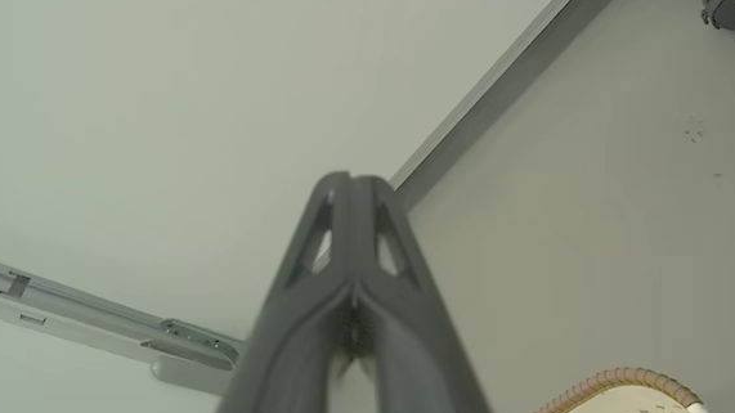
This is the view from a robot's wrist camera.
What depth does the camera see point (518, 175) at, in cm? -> 84.4 cm
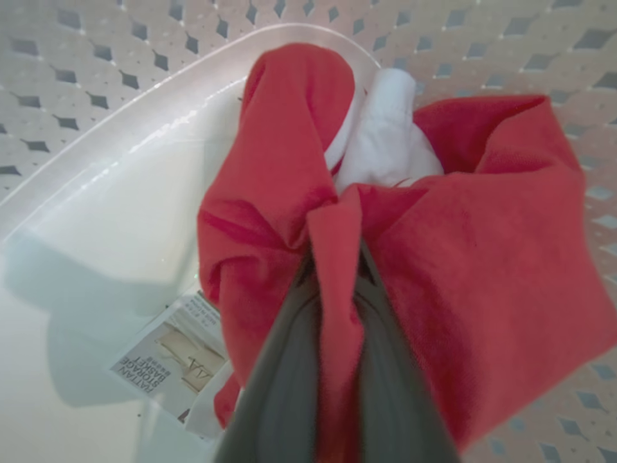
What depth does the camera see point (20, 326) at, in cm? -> 12.4 cm
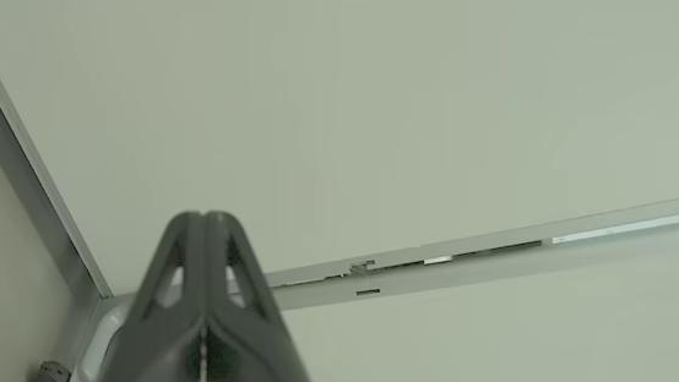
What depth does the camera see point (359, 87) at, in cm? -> 77.7 cm
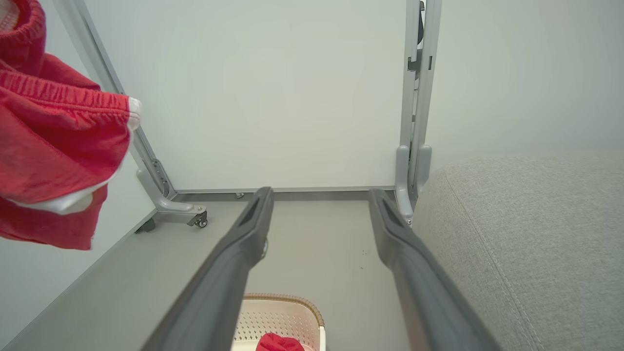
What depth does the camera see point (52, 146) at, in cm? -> 15.2 cm
